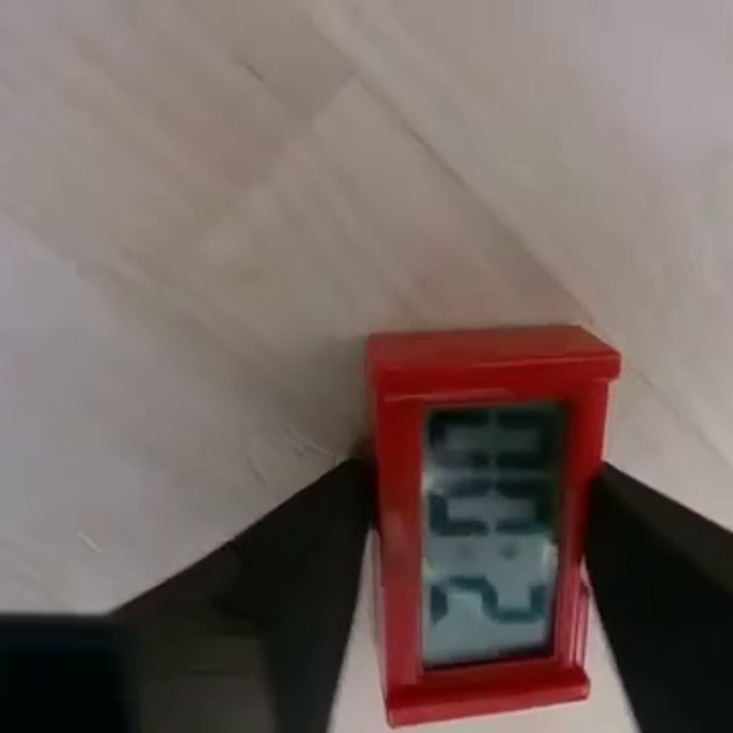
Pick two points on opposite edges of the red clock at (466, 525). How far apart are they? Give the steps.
Real size ~ 3.0 cm
Opposite edges: (380, 529), (583, 521)
Size in pixels = sqrt((583 - 380)**2 + (529 - 521)**2) = 203 px
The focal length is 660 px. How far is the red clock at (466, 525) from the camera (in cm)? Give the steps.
Distance = focal length * real size / size in pixels = 660 * 3.0 / 203 = 9.8 cm
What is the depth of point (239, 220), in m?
0.090
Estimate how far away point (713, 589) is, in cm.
6.6
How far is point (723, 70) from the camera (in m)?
0.092
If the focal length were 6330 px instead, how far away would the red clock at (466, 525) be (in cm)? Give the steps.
Distance = focal length * real size / size in pixels = 6330 * 3.0 / 203 = 93.5 cm
